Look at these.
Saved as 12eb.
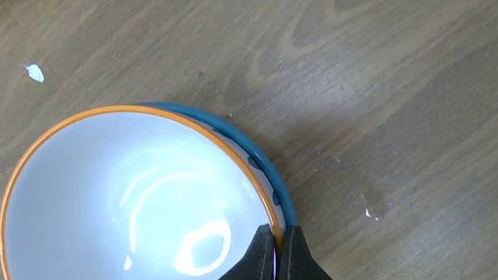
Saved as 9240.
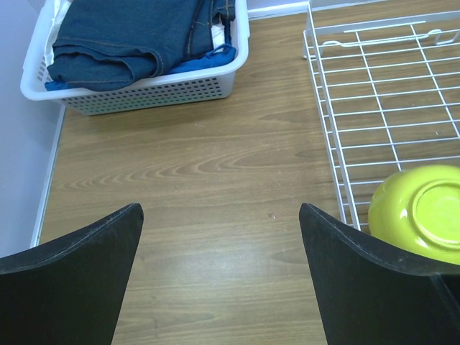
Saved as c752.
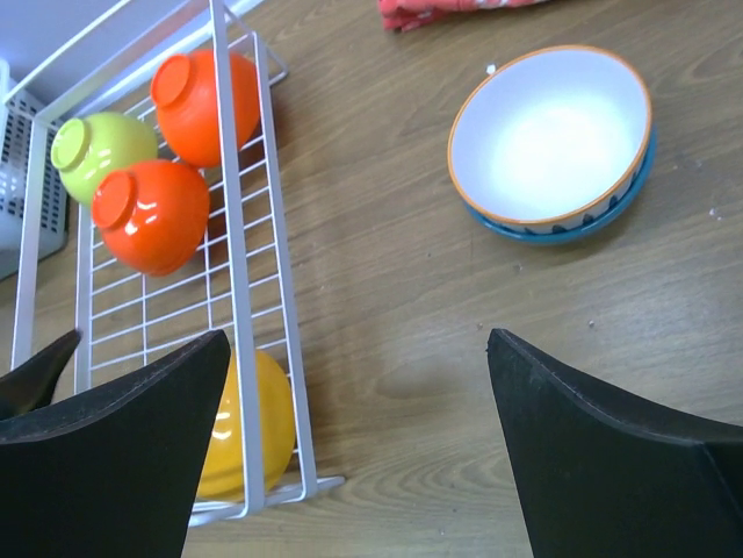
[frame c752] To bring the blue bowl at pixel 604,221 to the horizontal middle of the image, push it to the left.
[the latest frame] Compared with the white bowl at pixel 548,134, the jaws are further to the left in the image.
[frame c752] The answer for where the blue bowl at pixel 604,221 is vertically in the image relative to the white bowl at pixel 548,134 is down.
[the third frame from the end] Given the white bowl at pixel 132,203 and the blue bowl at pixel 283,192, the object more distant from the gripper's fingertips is the white bowl.
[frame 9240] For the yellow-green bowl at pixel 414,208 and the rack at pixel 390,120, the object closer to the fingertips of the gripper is the yellow-green bowl.
